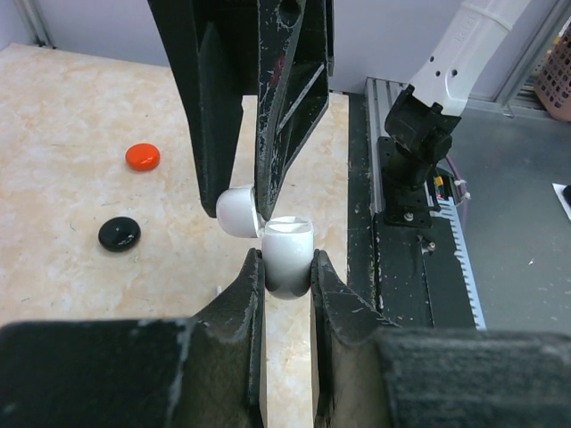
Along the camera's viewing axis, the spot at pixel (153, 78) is 682 mm out.
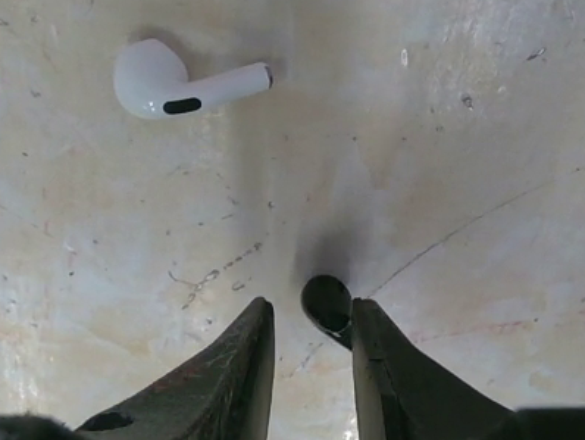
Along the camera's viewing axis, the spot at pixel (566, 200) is 143 mm out.
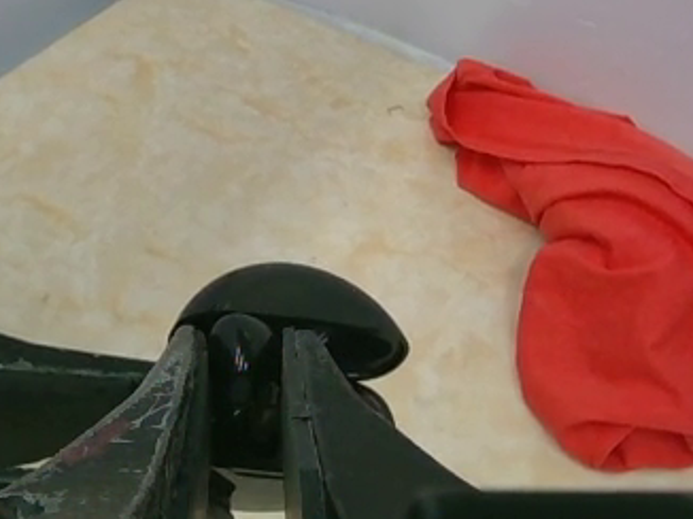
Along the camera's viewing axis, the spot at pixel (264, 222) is 617 mm out.
